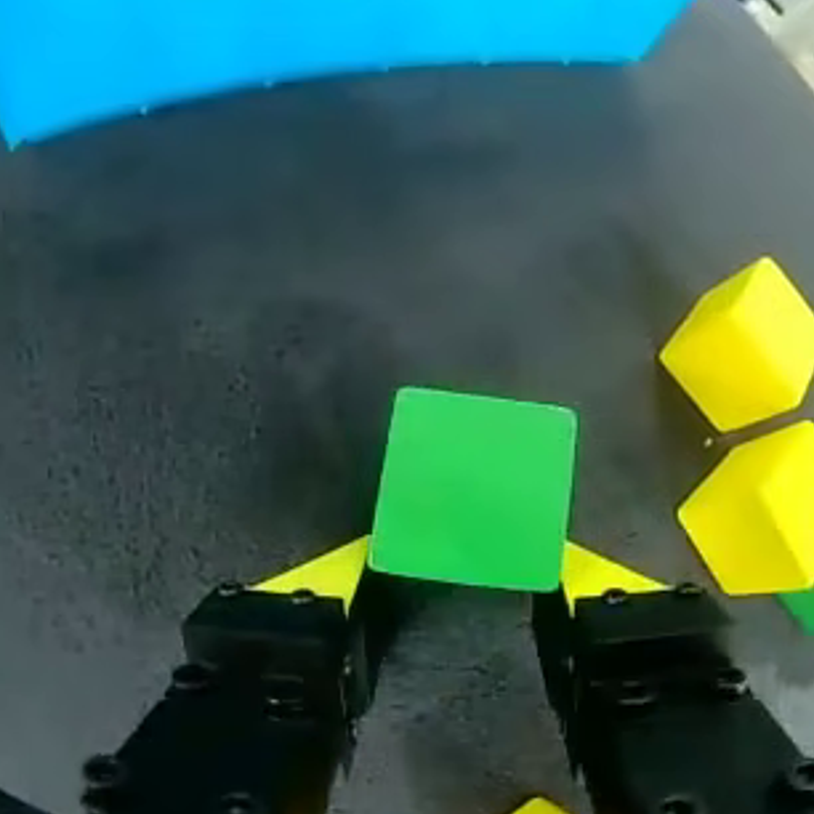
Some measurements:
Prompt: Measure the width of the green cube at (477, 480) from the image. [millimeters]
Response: 28 millimeters

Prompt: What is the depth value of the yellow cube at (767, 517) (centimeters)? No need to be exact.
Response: 10 centimeters

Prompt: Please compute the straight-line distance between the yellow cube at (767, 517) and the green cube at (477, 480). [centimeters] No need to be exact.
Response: 7 centimeters

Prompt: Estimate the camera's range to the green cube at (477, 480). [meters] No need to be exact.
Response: 0.08 meters

